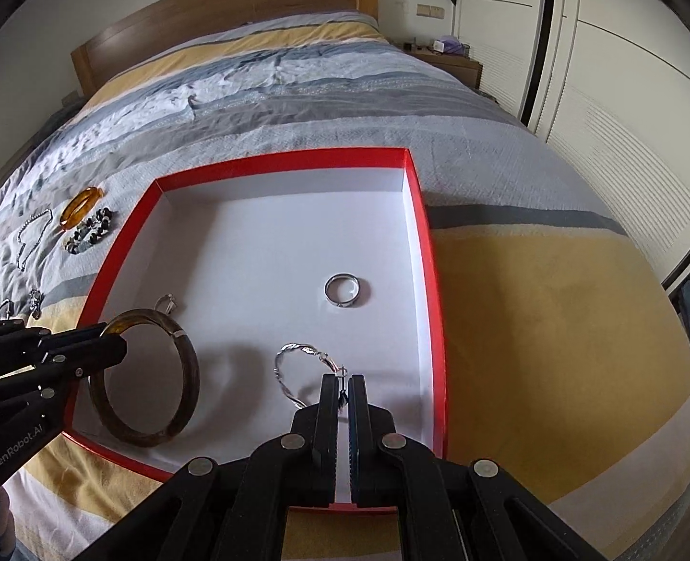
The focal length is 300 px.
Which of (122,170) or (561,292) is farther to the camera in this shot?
(122,170)

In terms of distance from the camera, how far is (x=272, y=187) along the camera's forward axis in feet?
0.71

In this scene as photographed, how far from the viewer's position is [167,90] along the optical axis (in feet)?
2.10

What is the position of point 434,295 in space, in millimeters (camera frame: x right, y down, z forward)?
(39, 6, 126)

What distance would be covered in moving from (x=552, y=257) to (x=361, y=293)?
14.4 cm

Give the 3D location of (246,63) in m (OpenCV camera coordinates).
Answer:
(-0.293, -0.672, 0.689)

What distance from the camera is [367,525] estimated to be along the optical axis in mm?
94

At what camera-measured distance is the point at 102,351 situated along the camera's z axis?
0.382ft

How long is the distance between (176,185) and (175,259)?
0.220ft

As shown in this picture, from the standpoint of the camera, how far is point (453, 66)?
3.842 feet

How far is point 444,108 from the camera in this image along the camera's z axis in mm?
341

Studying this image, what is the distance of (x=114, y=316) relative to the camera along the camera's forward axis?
0.16 meters

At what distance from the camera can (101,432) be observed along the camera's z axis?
119 mm

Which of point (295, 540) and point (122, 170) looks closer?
point (295, 540)

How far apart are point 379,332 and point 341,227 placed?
7.9cm

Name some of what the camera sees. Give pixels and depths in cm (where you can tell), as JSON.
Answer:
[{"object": "stone", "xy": [166, 301], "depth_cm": 17.5}, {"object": "chain necklace", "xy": [31, 239]}, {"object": "plain silver ring", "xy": [341, 290]}, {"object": "dark brown bangle", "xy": [189, 364]}, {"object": "amber bangle", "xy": [79, 205]}, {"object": "beaded bracelet", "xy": [89, 232]}]

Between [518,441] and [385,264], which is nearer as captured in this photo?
[518,441]

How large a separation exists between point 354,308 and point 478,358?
0.239ft
